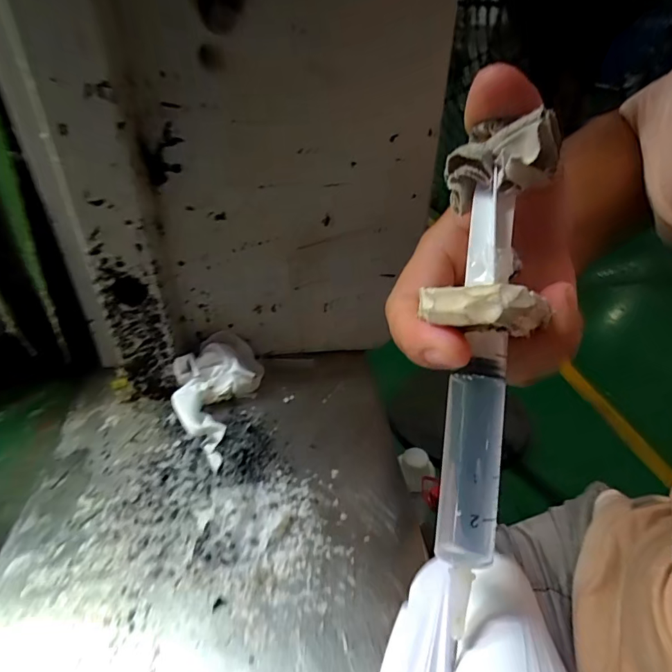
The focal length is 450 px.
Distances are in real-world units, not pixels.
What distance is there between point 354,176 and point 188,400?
20.0 centimetres

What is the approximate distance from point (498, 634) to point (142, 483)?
9.26 inches

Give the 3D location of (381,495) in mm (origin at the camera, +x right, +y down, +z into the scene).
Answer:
(29, 102, 284)

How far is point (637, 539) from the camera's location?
1.126 ft

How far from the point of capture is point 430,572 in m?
0.15

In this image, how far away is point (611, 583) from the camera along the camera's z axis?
332 mm

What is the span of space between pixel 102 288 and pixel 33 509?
0.14 metres

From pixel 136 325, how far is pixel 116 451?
0.285ft

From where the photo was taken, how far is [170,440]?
0.32 meters

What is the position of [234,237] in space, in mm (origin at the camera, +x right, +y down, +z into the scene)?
(-74, -72, 328)

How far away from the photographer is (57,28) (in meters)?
0.22

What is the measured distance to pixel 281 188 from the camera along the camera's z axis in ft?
1.03

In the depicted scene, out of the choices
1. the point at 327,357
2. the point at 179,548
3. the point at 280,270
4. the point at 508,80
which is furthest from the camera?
the point at 327,357

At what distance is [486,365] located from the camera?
13.1 cm

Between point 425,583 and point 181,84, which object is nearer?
point 425,583

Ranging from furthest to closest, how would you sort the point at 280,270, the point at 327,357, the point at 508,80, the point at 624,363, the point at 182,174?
the point at 624,363 > the point at 327,357 > the point at 280,270 > the point at 182,174 > the point at 508,80

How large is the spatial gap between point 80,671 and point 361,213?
1.010 ft

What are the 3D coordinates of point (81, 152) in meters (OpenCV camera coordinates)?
(-0.139, -0.101, 0.247)

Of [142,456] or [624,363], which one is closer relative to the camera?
[142,456]

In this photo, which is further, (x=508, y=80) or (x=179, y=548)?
(x=179, y=548)

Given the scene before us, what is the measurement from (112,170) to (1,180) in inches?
3.90

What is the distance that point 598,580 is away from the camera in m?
0.34

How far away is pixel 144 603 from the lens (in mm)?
232
